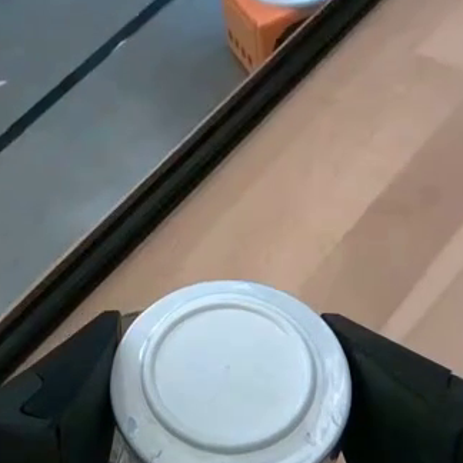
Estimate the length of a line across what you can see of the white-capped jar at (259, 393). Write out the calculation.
Physical size: about 4.4 cm
Opposite edges: (110, 393), (350, 393)
Size in the image = 350 - 110 = 240 px
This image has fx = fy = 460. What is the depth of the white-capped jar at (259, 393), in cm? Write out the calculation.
Distance = focal length * physical size / size in the image = 460 * 4.4 / 240 = 8.4 cm
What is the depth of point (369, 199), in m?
0.288
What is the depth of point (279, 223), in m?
0.295
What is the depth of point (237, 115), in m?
0.324
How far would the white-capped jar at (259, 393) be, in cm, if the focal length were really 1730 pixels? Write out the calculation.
Distance = focal length * physical size / size in the image = 1730 * 4.4 / 240 = 31.7 cm
